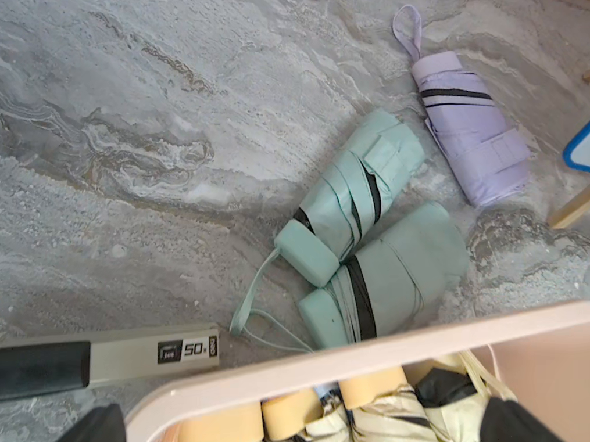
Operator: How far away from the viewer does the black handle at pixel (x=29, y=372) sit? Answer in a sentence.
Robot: The black handle at pixel (x=29, y=372) sits 22.8 cm from the camera.
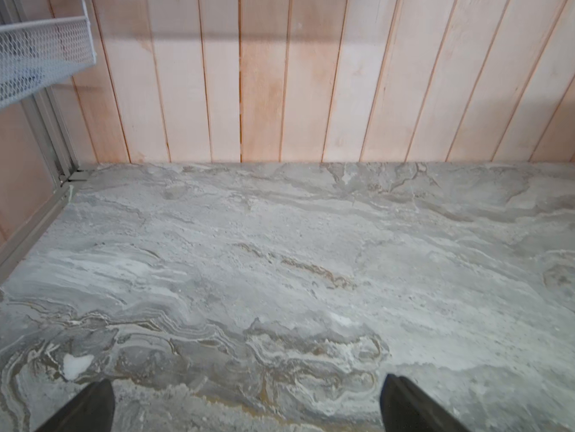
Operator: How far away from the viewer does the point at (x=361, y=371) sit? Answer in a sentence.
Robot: The point at (x=361, y=371) sits 20.7 cm from the camera.
